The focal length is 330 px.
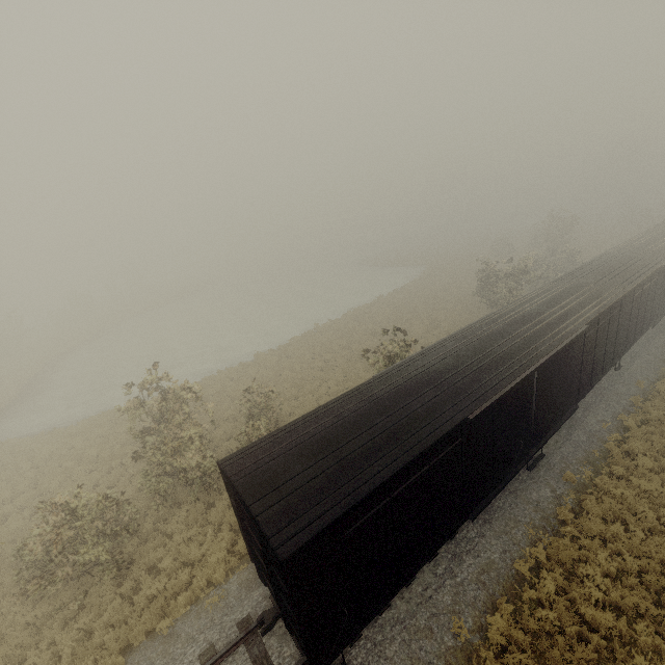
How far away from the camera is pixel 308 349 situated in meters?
27.9

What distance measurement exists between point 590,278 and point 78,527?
23680mm

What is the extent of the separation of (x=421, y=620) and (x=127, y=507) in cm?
1096

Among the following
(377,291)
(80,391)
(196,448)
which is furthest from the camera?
(377,291)

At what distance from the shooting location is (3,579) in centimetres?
1218

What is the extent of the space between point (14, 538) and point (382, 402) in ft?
55.9

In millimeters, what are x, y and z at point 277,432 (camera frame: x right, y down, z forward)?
(-1487, 2733, 9062)

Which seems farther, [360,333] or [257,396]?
[360,333]

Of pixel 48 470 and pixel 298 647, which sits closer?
pixel 298 647

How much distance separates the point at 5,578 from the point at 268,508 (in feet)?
43.8

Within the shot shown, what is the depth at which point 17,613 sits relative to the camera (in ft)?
36.8

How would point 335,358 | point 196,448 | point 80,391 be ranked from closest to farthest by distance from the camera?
point 196,448 → point 335,358 → point 80,391

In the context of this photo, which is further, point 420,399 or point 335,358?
point 335,358

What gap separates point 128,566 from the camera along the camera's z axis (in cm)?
1145

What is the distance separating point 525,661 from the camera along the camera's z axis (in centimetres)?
777

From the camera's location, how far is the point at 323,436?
832 centimetres

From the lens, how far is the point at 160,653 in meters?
9.03
